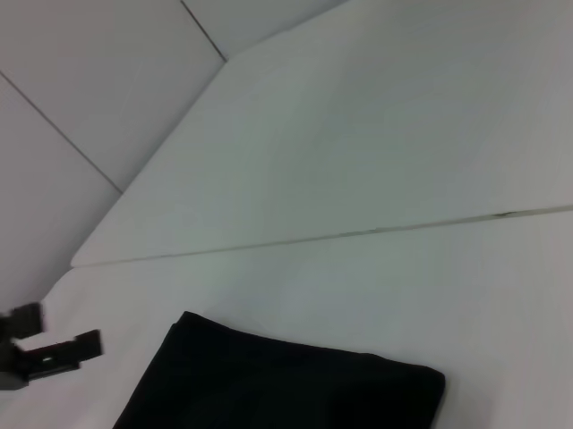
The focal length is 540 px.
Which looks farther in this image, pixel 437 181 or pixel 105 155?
pixel 105 155

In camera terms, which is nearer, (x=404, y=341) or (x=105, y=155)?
(x=404, y=341)

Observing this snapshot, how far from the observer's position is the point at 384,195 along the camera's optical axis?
49.9cm

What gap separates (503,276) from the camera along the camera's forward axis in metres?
0.36

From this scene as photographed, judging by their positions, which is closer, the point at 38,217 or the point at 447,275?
the point at 447,275

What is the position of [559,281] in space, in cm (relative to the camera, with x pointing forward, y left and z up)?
(33.3, -16.3, -4.0)

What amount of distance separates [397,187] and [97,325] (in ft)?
1.30

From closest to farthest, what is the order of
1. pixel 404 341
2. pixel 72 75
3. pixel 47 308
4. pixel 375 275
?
pixel 404 341, pixel 375 275, pixel 47 308, pixel 72 75

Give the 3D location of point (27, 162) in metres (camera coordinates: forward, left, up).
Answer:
(0.865, 0.418, 0.085)

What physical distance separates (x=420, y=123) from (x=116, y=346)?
39.7cm

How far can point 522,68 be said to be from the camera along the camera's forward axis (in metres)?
0.52

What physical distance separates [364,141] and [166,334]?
0.949 feet

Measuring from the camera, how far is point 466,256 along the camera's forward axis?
390 mm

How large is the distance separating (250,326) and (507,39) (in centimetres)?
39.5

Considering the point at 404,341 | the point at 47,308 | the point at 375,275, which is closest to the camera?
the point at 404,341

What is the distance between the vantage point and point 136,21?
40.19 inches

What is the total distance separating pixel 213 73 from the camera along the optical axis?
115.0cm

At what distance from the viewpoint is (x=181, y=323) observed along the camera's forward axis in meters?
0.54

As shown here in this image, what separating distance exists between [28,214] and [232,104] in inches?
14.85

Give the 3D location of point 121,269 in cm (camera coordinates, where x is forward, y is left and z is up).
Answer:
(73.0, 22.8, -7.2)

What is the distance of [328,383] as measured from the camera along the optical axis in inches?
14.94

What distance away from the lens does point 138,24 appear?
102.2cm

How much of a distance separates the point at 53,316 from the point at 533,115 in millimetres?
641
